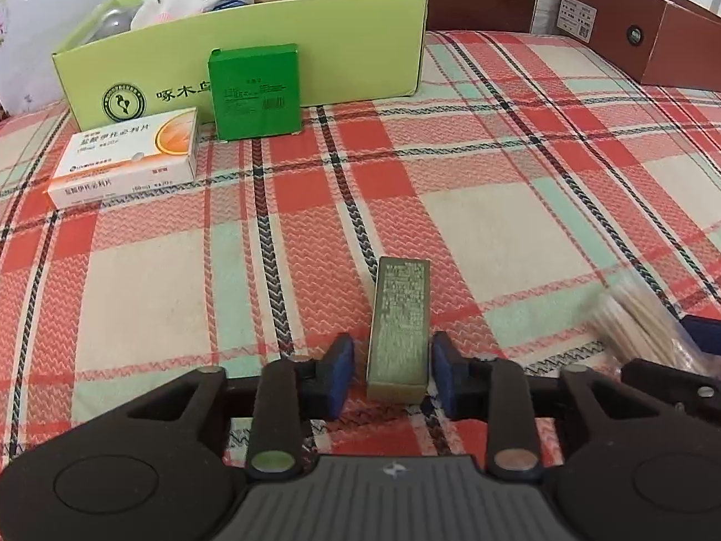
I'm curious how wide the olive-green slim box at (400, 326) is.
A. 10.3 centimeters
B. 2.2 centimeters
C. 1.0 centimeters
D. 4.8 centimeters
B.

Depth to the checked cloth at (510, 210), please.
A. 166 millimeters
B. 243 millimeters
B.

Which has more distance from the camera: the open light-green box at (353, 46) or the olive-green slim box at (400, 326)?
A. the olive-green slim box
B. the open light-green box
B.

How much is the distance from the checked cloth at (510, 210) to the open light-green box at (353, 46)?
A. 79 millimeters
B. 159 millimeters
B.

